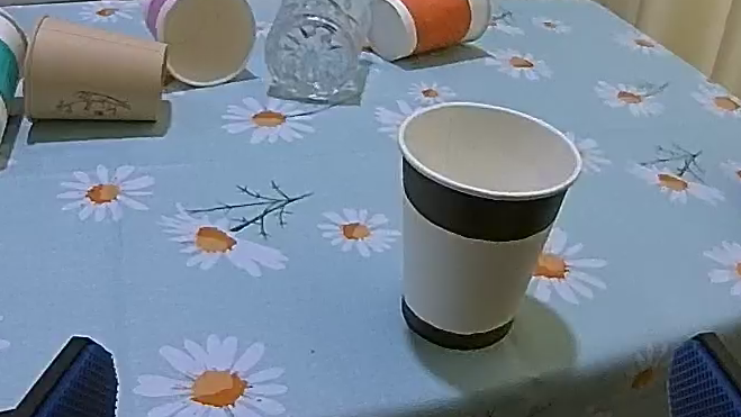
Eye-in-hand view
Which way, right or left in the image, would the black-banded white cup at (471, 273) be shoved if the brown cup at (78, 71) were pushed straight into it?
Right.
Which way should the wrist shift in the image, right or left, to go from hovering above the brown cup at (78, 71) to hovering above the black-banded white cup at (471, 273)?
Right.
